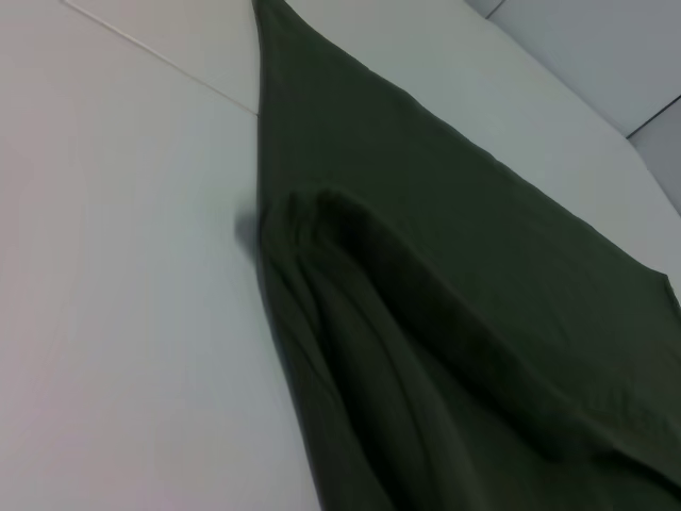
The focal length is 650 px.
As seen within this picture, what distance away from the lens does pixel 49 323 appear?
18.8 centimetres

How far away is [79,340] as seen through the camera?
19.0cm

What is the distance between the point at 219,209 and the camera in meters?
0.271

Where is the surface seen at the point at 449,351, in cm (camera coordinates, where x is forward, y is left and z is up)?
(31.4, -5.6, -4.5)

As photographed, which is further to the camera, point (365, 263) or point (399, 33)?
point (399, 33)

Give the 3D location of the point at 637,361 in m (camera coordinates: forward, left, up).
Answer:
(0.487, -0.227, -0.076)

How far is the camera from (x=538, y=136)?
725 millimetres

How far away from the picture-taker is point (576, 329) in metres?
0.447

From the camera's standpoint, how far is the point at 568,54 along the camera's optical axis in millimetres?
1014

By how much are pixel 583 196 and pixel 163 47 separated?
0.514 meters

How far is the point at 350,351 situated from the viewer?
25.8 centimetres

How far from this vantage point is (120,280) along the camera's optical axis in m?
0.214

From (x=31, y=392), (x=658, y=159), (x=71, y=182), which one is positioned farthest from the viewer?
(x=658, y=159)

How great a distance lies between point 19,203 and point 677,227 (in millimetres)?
958

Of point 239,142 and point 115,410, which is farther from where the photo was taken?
point 239,142

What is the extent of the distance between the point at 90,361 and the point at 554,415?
0.765 feet

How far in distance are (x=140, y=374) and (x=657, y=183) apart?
3.476ft

